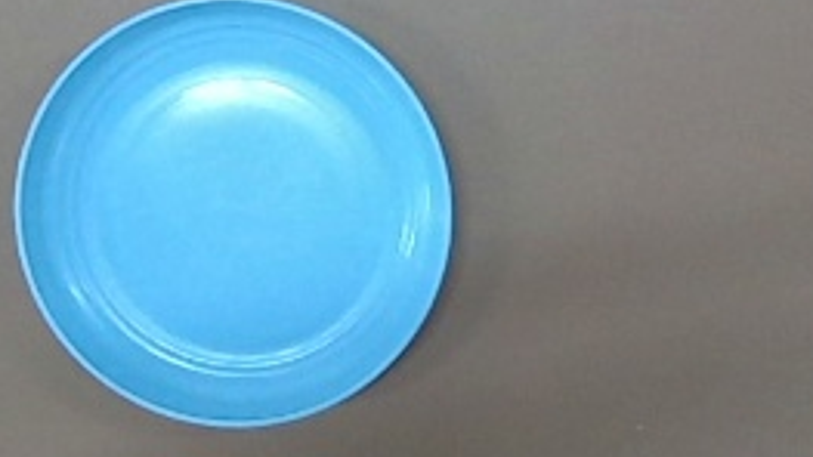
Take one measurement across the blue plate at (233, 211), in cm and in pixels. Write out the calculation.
True size: about 20.1 cm
Edge pixels: (17, 213), (455, 213)
Size in the image = 455 - 17 = 438 px
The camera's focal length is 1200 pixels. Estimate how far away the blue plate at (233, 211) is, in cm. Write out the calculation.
Distance from the camera = focal length * true size / size in the image = 1200 * 20.1 / 438 = 55.1 cm
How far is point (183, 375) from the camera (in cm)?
56.2
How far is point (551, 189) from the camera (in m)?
0.565
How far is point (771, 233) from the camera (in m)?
0.566
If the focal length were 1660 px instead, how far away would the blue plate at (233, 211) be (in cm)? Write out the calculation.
Distance from the camera = focal length * true size / size in the image = 1660 * 20.1 / 438 = 76.2 cm
